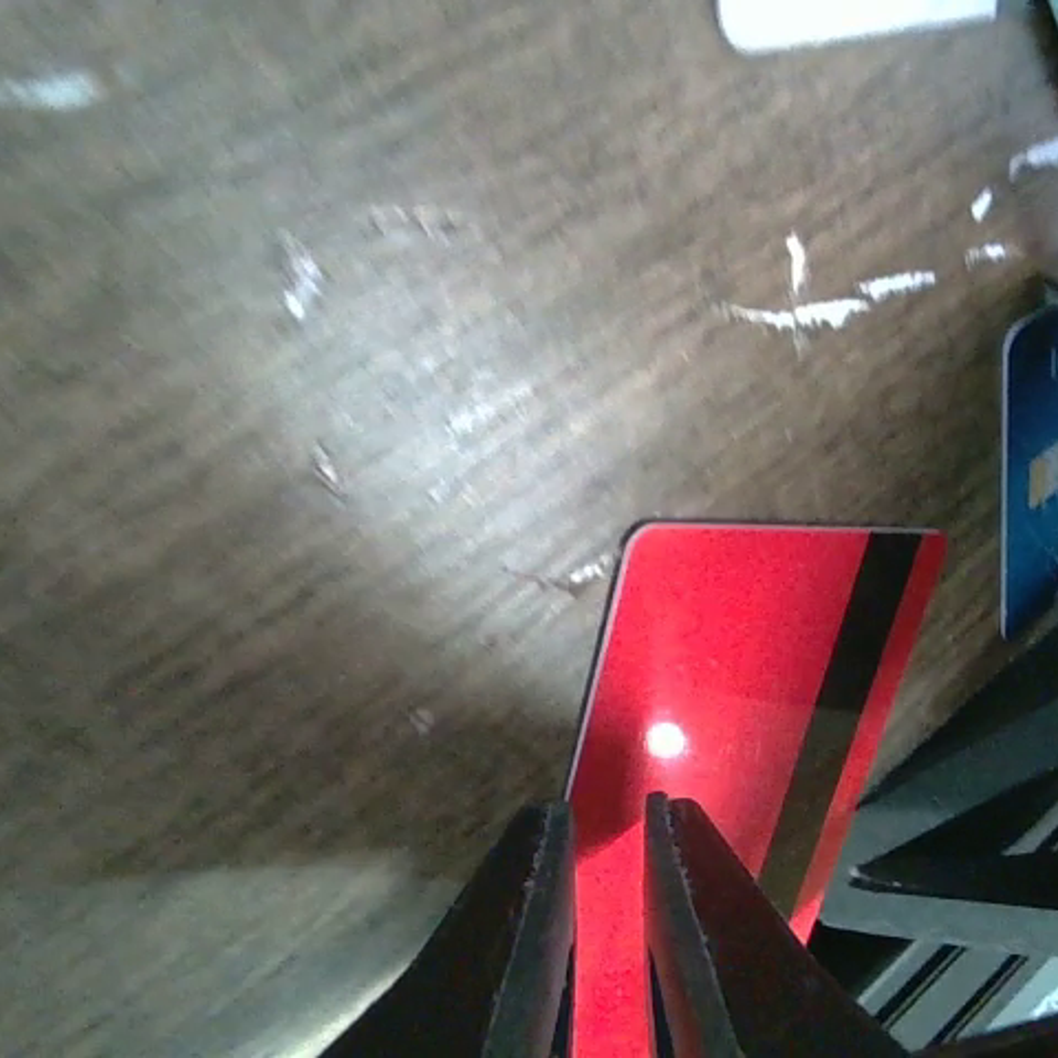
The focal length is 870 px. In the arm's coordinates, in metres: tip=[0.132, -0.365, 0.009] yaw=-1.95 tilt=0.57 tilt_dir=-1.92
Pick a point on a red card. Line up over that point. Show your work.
Red card: at (754, 640)
Where the gripper would land: (587, 825)
Offset right in the picture: about 0.023 m
Offset up in the picture: about 0.017 m
Picture right, in the arm's axes = (cos(yaw), sin(yaw)) = (cos(-1.95), sin(-1.95)) = (-0.370, -0.929)
Picture up, in the arm's axes = (-sin(yaw), cos(yaw)) = (0.929, -0.370)
Move = offset right * picture right + offset up * picture up = 0.023 * (-0.370, -0.929) + 0.017 * (0.929, -0.370) = (0.007, -0.028) m
Target = tip + move = (0.132, -0.365) + (0.007, -0.028) = (0.139, -0.393) m
Distance to move = sqrt(0.007^2 + (-0.028)^2) = 0.029 m
Already lined up (within 0.02 m)? 0.029 >= 0.02, so no
